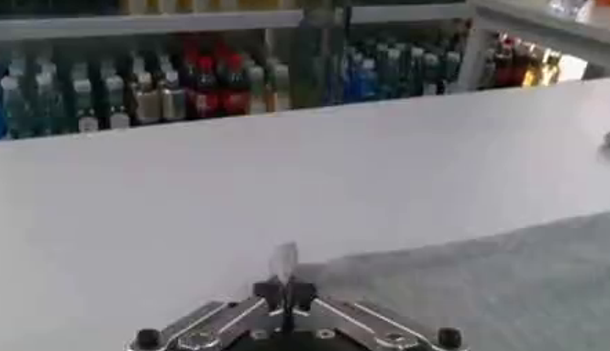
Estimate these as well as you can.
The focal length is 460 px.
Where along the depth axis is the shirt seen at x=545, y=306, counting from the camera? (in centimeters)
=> Its depth is about 24.0 cm.
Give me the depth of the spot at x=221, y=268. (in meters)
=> Depth: 0.236 m.
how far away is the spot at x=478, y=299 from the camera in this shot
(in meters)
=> Depth: 0.238 m.
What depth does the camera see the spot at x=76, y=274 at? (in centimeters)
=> It's 22.0 cm away.
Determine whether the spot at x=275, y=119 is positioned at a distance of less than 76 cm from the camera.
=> Yes.
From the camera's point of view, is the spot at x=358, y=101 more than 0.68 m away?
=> Yes.
